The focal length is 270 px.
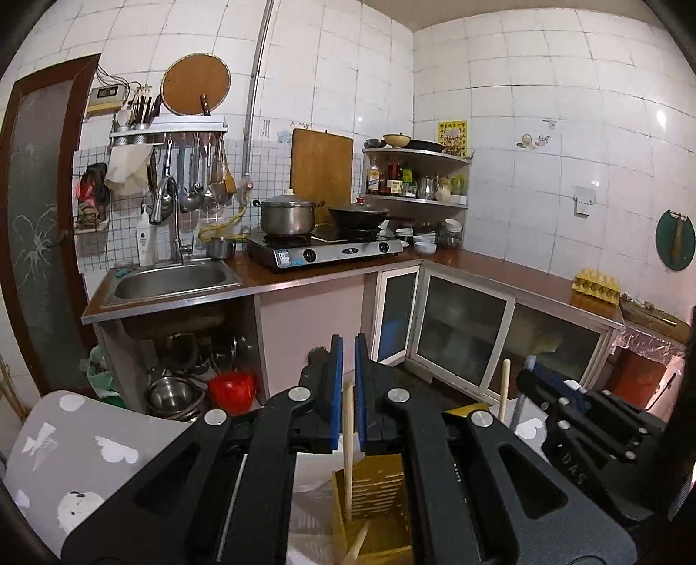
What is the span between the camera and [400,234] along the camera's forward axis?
185.2cm

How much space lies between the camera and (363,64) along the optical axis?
147.7 centimetres

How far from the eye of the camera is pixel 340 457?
28.2 cm

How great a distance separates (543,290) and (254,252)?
4.354 ft

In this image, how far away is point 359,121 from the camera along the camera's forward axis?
5.272 feet

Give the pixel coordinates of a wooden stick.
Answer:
(348, 452)

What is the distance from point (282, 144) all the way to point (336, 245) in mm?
710

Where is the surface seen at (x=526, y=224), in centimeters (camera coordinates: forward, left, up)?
(139.8, -112.3, 33.0)

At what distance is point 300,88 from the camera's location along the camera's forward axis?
1.283m

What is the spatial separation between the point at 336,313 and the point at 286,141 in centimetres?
97.8

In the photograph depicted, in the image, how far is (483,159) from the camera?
153.7 cm

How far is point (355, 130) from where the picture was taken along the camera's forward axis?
1609 mm

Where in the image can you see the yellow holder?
(374,513)

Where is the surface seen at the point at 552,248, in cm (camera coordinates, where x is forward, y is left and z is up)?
(128.4, -124.3, 17.1)

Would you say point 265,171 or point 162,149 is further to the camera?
point 265,171

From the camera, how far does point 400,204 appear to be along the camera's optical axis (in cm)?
190.9

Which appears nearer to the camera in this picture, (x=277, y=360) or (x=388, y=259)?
(x=277, y=360)

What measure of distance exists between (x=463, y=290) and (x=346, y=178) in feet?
3.243

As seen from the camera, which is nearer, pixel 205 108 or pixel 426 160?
pixel 205 108
